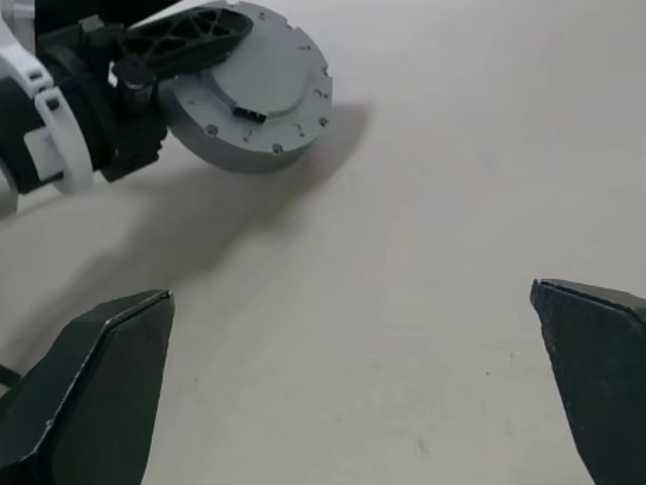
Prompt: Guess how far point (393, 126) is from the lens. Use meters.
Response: 0.319

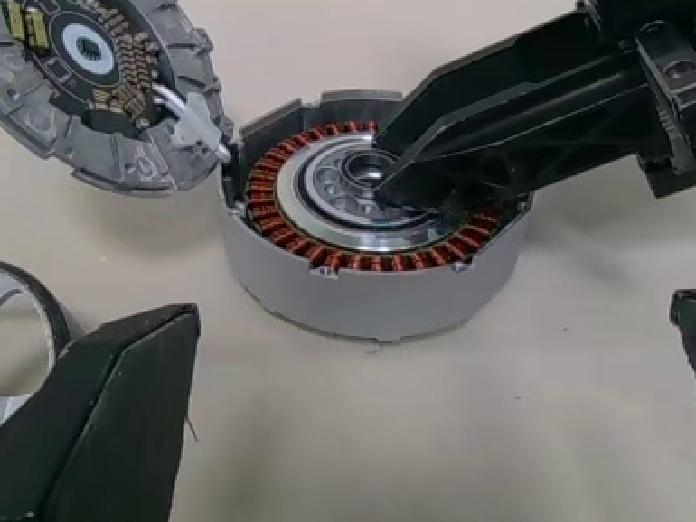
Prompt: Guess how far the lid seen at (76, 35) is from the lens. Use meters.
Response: 0.165

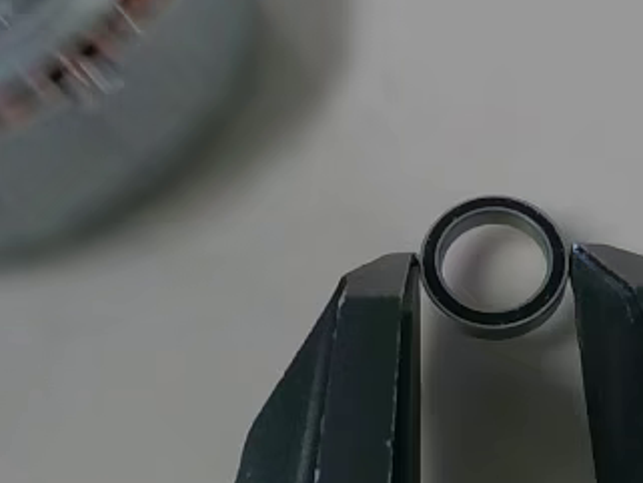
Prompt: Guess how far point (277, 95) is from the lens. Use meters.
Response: 0.148

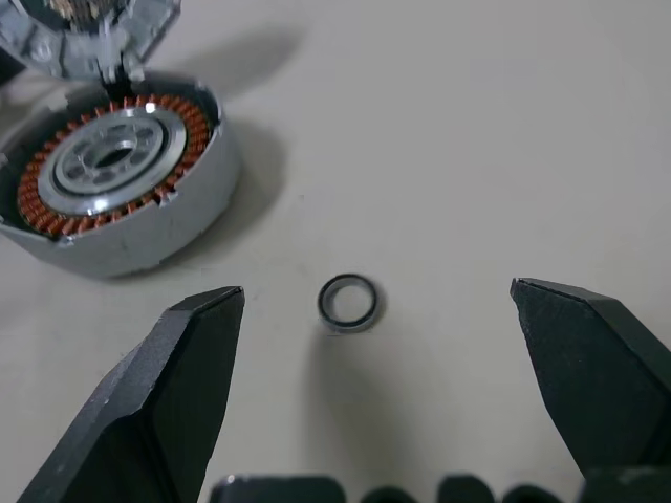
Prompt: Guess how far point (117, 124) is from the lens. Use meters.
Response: 0.175

